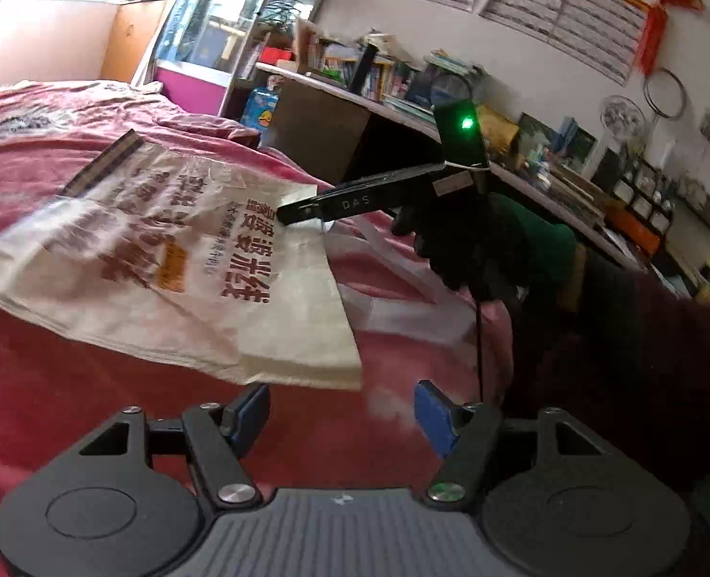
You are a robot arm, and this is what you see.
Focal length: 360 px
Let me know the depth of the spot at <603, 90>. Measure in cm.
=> Roughly 105.8 centimetres
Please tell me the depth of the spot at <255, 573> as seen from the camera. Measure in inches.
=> Roughly 1.5 inches
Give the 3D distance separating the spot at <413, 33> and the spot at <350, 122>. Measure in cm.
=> Roughly 65.1 centimetres
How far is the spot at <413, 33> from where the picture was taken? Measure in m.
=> Roughly 1.494 metres
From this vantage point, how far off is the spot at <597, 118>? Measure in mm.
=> Roughly 1104 millimetres
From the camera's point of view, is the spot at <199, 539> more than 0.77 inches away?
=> Yes
